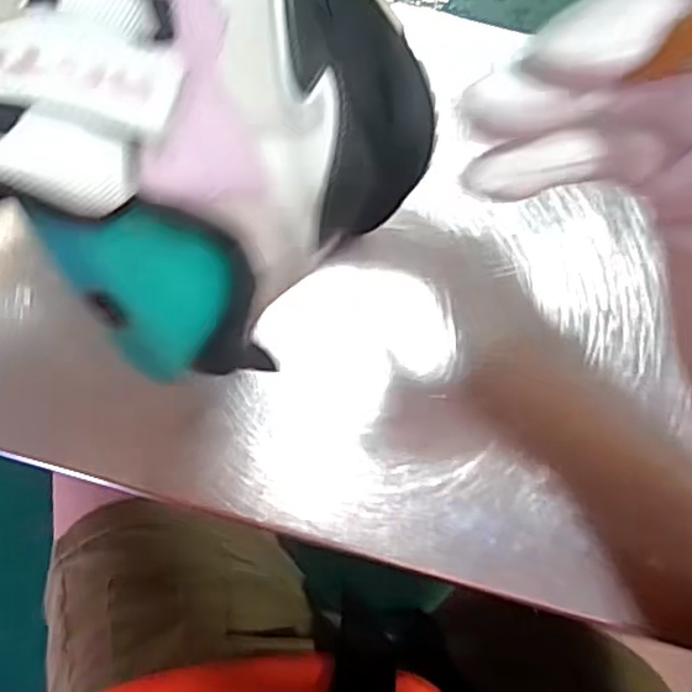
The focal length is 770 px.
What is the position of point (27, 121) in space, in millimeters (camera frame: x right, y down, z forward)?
(-76, -54, 168)

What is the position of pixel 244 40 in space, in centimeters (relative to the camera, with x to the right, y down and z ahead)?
(-2.9, -8.4, 20.0)

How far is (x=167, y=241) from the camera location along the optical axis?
0.21m

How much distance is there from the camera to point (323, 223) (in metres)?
0.25

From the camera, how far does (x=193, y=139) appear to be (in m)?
0.20

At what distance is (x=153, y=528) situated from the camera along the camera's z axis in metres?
0.51

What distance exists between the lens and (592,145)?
0.18m

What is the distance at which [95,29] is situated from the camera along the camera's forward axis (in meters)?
0.18

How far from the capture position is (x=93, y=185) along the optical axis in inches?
7.07

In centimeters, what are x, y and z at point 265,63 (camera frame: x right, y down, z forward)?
(-2.4, -8.0, 20.7)

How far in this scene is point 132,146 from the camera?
0.18 metres

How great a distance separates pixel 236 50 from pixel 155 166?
40 millimetres

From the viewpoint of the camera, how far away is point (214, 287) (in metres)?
0.23

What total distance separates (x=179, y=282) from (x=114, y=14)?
79 millimetres
